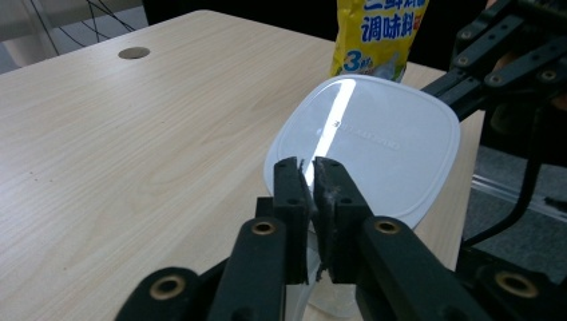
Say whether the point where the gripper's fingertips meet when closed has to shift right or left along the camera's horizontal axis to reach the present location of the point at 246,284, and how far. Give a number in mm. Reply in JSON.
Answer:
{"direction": "left", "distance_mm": 17}

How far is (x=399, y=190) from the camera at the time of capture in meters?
0.107

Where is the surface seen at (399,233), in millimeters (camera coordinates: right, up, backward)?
(27, -17, -69)

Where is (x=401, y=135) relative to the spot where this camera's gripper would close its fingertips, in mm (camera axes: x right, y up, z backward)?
(42, 18, -13)

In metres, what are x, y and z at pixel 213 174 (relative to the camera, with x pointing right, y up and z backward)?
(-0.068, -0.013, -0.281)

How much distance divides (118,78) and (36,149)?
155mm

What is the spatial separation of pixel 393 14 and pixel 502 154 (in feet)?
4.498

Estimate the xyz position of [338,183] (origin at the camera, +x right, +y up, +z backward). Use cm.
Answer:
(1.7, -0.7, -9.0)

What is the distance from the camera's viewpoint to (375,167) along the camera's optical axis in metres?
0.119

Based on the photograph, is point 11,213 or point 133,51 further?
point 133,51

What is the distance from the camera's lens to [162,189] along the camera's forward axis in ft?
0.867

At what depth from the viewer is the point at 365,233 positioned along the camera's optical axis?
0.070 m

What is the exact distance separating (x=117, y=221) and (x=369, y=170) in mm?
215

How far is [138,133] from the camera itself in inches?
12.65

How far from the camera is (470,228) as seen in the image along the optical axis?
1004mm

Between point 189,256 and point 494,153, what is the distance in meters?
1.491

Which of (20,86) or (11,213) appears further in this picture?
(20,86)

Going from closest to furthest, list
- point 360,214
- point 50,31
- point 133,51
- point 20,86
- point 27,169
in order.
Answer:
1. point 360,214
2. point 27,169
3. point 20,86
4. point 133,51
5. point 50,31

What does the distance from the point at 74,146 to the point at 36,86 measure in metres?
0.157

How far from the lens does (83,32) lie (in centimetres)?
93.3

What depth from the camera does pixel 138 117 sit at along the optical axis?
0.343m

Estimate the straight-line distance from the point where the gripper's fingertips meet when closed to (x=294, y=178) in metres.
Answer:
0.018

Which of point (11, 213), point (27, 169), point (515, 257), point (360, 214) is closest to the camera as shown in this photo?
point (360, 214)

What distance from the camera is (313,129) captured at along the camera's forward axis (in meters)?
0.143

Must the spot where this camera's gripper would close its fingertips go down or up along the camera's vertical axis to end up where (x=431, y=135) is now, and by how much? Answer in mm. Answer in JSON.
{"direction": "up", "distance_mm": 18}

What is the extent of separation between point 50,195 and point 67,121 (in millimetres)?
117

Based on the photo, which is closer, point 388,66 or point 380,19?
point 380,19
